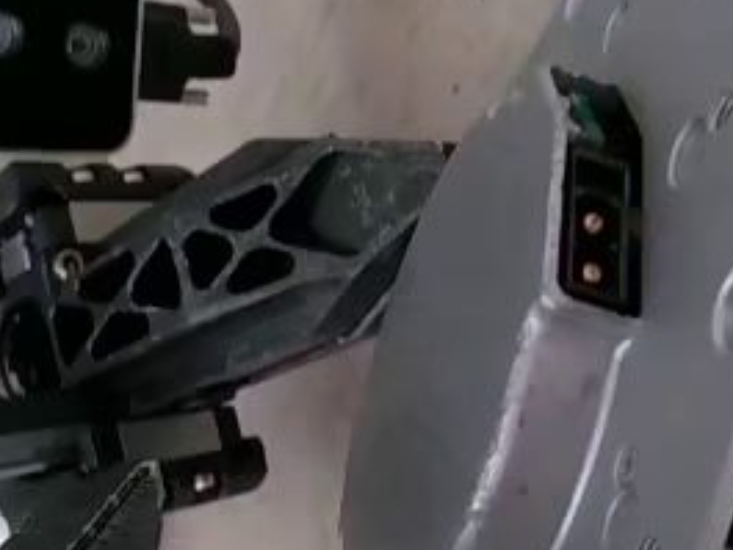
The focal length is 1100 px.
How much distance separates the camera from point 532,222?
83 millimetres

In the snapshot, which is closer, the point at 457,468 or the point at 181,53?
the point at 457,468

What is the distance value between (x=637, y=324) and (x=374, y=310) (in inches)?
2.07

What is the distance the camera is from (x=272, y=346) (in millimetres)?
136

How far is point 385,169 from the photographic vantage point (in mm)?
127

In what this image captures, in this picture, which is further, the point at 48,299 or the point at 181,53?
the point at 181,53

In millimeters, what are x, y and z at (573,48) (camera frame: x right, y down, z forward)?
(20, -21, 104)

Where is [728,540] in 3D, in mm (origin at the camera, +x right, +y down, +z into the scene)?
(21, 16, 63)

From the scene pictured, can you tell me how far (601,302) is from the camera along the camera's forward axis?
78mm

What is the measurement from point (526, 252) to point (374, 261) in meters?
0.046

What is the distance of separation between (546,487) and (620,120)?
0.029 meters

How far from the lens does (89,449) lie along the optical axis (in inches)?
5.92

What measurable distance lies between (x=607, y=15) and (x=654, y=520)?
1.92 inches

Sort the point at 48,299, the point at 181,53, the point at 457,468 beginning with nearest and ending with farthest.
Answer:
the point at 457,468 → the point at 48,299 → the point at 181,53

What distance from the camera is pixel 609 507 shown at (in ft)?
0.241

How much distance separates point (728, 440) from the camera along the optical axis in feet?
0.206

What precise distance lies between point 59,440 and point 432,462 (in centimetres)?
7.6

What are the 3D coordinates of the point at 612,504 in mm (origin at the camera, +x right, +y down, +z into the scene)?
(17, 16, 73)

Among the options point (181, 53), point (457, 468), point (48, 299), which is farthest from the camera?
point (181, 53)

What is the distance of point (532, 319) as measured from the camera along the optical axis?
0.079 m

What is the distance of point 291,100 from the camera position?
0.274 m

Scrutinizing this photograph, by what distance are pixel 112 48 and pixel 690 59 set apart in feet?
0.421
